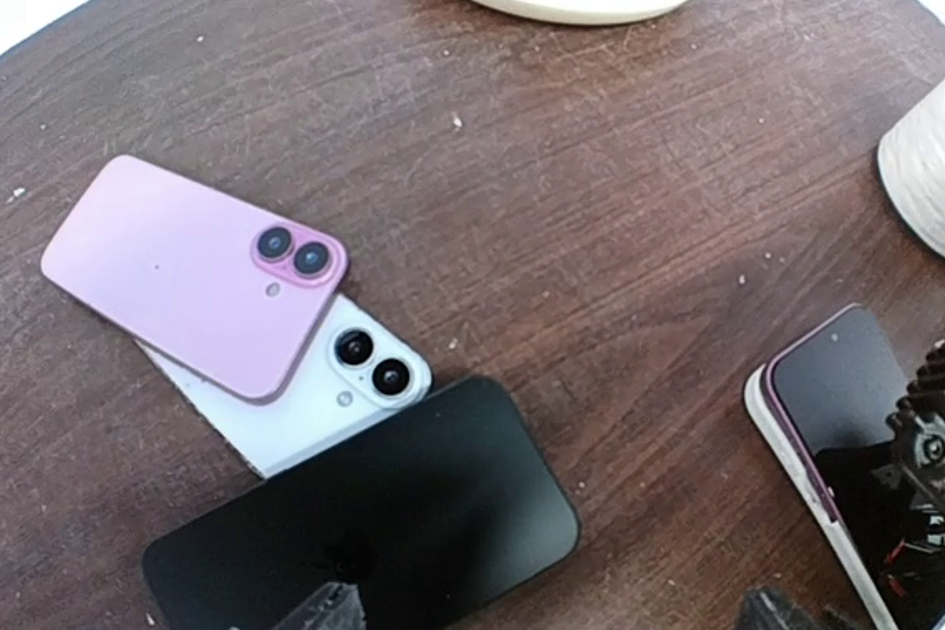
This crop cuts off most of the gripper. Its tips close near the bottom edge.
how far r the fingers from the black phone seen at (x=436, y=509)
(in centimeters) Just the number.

9.0

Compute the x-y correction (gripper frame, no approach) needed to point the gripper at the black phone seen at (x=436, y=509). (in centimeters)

left by 3.7 and down by 3.8

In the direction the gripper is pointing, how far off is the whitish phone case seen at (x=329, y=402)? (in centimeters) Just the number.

9.6

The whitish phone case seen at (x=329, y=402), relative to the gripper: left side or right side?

left

